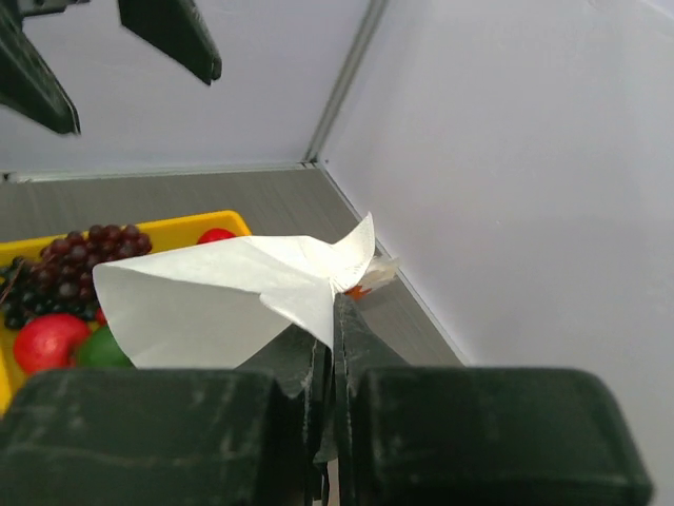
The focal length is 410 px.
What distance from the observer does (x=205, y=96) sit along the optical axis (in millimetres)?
813

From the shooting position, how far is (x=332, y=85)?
0.958 metres

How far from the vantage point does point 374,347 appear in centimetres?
9.3

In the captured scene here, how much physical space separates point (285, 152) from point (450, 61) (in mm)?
460

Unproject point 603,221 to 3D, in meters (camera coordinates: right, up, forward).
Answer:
(0.387, 0.045, 0.596)

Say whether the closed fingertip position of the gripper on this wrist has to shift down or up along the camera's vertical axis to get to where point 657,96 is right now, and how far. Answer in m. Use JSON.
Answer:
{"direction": "up", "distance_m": 0.220}

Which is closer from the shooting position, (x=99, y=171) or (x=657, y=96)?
(x=657, y=96)

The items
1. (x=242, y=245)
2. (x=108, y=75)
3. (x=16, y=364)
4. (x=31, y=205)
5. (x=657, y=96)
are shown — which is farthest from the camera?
(x=108, y=75)

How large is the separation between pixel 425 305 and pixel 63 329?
639 mm

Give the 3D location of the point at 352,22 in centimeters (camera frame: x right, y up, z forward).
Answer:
(2.9, 47.9, 85.4)

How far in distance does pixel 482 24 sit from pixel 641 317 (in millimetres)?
523

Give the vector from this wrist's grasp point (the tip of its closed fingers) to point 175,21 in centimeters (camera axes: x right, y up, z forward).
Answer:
(-8.7, 14.5, 7.6)

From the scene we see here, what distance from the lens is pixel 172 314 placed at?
5.50 inches

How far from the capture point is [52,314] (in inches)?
19.07

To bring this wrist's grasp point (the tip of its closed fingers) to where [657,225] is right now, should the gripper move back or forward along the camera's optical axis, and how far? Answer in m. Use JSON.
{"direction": "forward", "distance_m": 0.398}

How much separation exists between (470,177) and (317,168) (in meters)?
0.439

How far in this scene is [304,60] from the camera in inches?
34.17

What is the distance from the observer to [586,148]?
0.600 meters

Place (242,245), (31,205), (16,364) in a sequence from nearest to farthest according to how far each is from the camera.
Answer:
(242,245) → (16,364) → (31,205)

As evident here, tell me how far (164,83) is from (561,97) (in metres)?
0.672

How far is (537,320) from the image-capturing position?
0.696 meters

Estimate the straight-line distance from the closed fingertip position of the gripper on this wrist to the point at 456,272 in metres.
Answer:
0.700

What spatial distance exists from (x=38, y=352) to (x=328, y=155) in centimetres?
76.9

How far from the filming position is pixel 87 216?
67.5 centimetres

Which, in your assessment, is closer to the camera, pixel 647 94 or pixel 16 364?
pixel 16 364

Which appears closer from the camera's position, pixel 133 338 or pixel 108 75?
pixel 133 338

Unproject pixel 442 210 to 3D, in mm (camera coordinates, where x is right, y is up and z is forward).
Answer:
(205, 83, 810)
